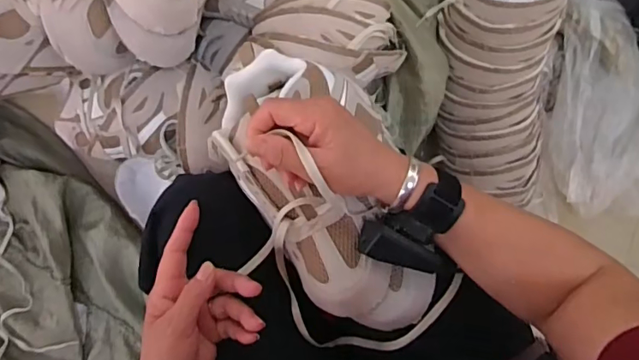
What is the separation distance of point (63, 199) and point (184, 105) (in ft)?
1.13

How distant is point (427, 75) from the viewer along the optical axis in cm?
69.4

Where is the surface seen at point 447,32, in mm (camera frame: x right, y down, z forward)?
(185, -213, 707)

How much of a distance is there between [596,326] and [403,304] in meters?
0.16

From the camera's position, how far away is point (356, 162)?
374 mm

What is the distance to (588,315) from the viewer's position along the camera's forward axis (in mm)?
350

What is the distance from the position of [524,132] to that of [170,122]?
0.52 meters

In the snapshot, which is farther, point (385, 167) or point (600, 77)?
point (600, 77)

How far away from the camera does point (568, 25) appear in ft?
2.73

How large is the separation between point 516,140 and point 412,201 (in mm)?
432

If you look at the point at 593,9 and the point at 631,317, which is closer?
the point at 631,317

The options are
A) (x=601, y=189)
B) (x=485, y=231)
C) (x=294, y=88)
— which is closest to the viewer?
(x=485, y=231)

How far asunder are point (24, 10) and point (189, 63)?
187mm

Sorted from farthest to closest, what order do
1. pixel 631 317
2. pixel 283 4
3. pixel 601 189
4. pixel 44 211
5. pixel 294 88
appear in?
pixel 601 189 → pixel 44 211 → pixel 283 4 → pixel 294 88 → pixel 631 317

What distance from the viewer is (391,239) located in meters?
0.41

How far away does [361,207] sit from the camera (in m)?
0.43

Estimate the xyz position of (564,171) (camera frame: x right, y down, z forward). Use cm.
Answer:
(43.0, -1.4, 85.8)

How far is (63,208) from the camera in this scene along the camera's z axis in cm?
79.3

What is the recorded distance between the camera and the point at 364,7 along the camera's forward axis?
1.932ft

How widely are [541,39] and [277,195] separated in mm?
470

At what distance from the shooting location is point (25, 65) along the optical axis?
0.52m

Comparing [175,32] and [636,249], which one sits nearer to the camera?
[175,32]

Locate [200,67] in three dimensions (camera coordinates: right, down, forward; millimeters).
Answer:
(-152, -143, 622)
